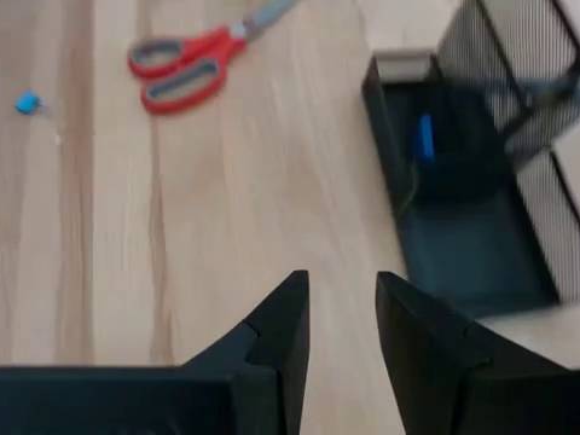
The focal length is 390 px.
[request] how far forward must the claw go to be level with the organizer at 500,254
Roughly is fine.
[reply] 0.16m.
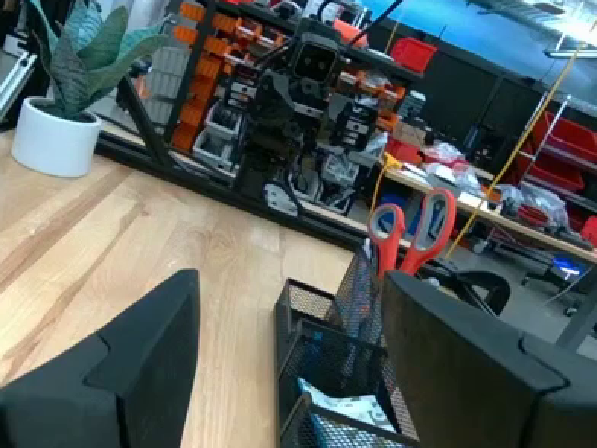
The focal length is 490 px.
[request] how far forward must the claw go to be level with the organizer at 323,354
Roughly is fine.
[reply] 0.24m.
